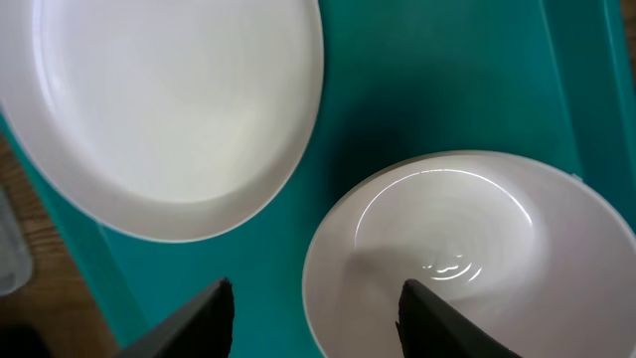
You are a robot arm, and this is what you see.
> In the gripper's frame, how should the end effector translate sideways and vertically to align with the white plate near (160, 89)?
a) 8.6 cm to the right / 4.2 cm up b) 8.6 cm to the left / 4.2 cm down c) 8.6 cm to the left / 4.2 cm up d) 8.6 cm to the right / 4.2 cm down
c)
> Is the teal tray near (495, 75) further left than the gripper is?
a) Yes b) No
b)
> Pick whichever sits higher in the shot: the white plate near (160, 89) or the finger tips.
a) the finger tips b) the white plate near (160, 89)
b)
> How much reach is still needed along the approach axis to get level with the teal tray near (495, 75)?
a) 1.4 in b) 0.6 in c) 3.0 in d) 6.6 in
c)
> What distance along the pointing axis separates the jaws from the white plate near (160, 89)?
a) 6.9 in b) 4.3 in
b)
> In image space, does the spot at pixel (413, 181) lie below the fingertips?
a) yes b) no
b)
